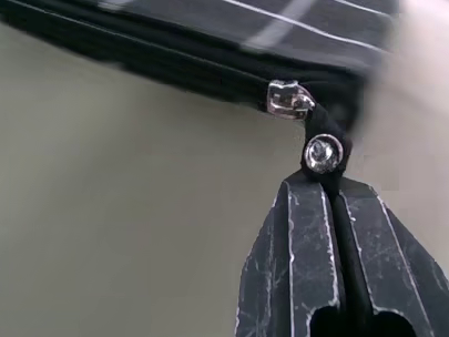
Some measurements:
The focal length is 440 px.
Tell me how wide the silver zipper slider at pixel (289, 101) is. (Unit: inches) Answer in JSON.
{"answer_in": 0.4}
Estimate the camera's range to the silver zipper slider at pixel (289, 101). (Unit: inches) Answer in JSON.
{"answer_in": 3.8}
